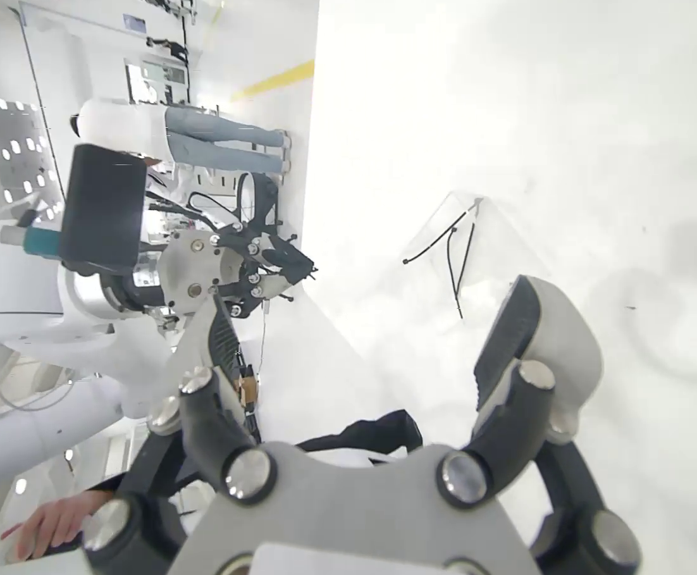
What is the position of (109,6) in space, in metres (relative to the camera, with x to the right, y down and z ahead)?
(-3.927, -4.634, 4.555)

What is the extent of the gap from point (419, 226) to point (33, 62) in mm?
7381

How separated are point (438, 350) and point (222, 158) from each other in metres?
2.578

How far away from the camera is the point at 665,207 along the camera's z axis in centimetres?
14.6

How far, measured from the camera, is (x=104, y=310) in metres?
0.244

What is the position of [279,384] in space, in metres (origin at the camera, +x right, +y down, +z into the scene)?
(-0.846, 1.198, 3.610)

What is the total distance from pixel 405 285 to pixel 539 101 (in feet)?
0.680

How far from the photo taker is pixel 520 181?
210 millimetres

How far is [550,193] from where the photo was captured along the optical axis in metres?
0.193

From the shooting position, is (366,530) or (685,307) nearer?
(366,530)

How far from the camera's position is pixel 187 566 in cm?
5.0

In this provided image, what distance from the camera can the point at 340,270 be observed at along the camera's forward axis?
47.7cm

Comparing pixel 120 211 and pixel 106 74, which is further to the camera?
pixel 106 74

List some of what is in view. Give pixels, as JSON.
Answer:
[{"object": "loose zip ties", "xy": [456, 265]}]

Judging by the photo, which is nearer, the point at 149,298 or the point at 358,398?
the point at 149,298

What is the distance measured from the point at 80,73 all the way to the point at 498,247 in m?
7.324

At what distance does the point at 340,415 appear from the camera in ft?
7.361

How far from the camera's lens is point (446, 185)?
0.272 meters
